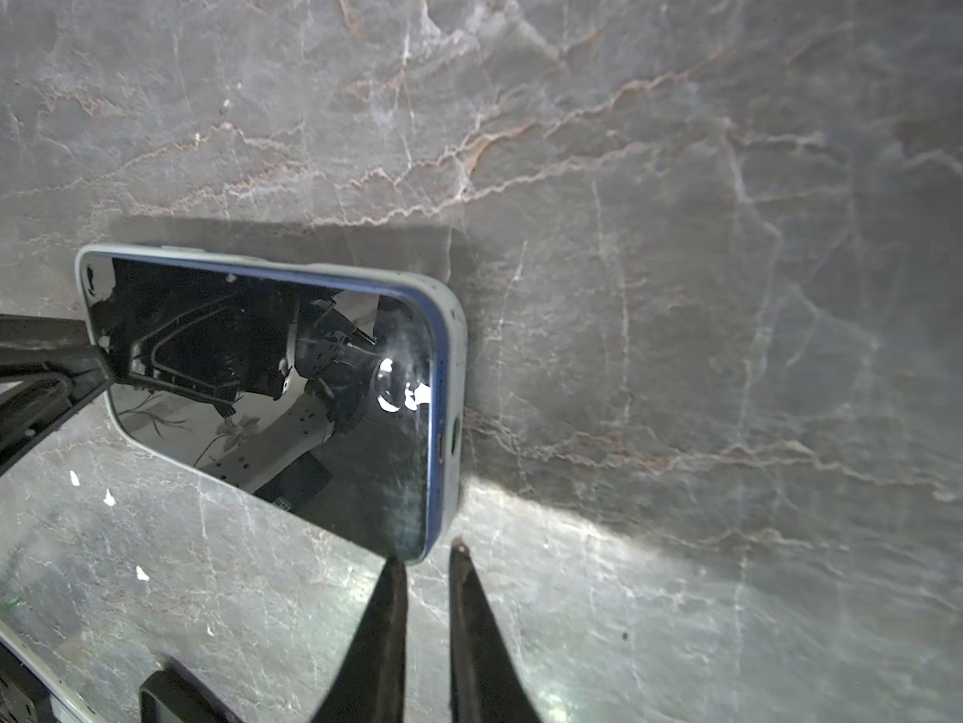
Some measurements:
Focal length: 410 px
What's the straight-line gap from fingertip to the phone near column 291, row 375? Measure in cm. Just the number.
6.0
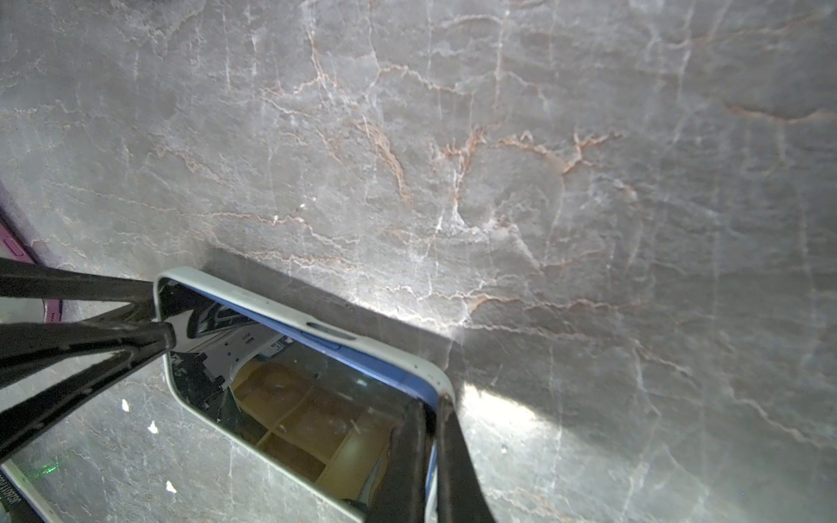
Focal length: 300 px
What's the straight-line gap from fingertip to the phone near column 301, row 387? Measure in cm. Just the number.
7.2
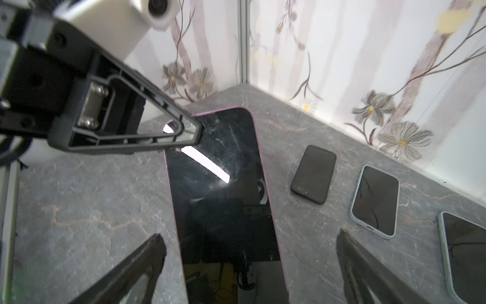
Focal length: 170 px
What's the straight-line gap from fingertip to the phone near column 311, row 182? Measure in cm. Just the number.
31.5
